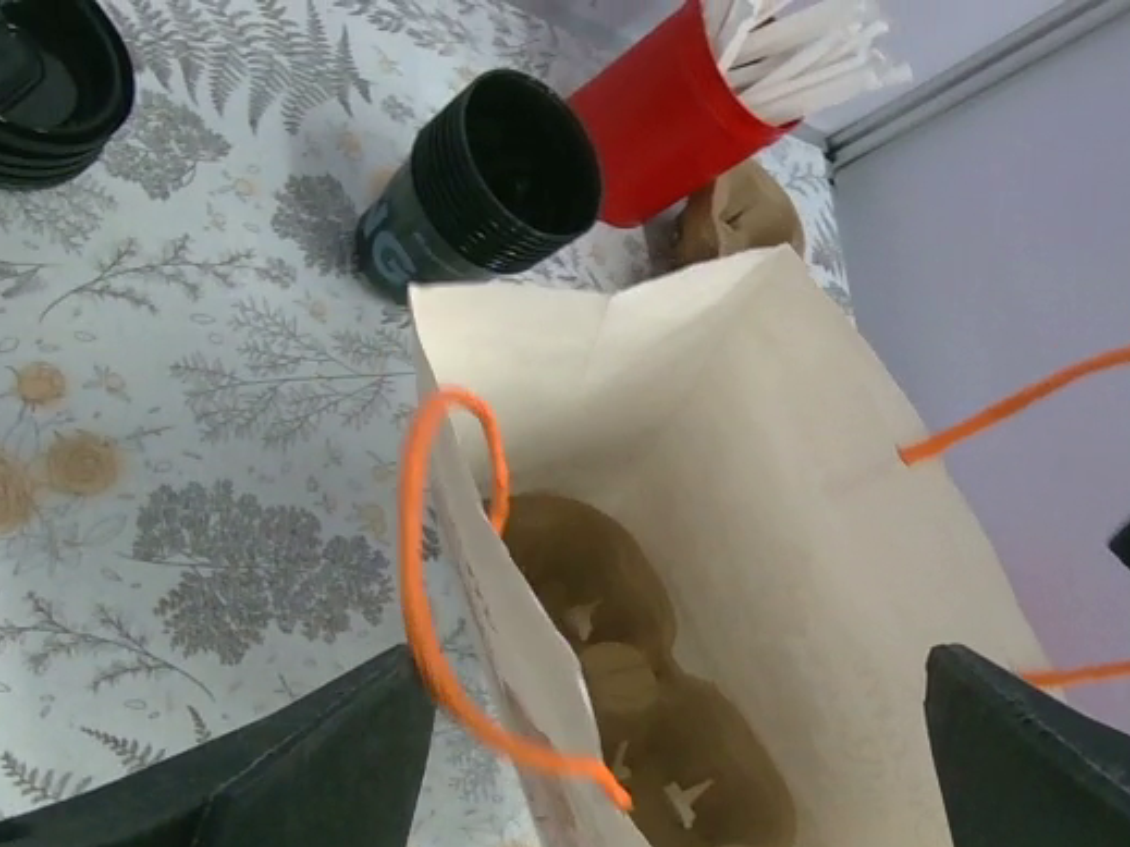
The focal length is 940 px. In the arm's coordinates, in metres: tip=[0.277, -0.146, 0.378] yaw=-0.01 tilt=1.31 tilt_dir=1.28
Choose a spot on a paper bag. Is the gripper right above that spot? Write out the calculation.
Paper bag: at (837, 554)
Going straight down, the gripper lands at: (58, 758)
Gap right in the image ≈ 0.127 m
Gap up in the image ≈ 0.055 m
Image right, in the arm's axes = (cos(yaw), sin(yaw)) = (cos(-0.01), sin(-0.01)) = (1.000, -0.010)
Image up, in the arm's axes = (-sin(yaw), cos(yaw)) = (0.010, 1.000)
Move = gap right × image right + gap up × image up = 0.127 × (1.000, -0.010) + 0.055 × (0.010, 1.000) = (0.128, 0.054) m
Target = tip + move = (0.277, -0.146) + (0.128, 0.054) = (0.405, -0.092) m
Length of the move = √(0.128² + 0.054²) = 0.139 m
Lined up (within 0.02 m)? 0.139 ≥ 0.02, so no
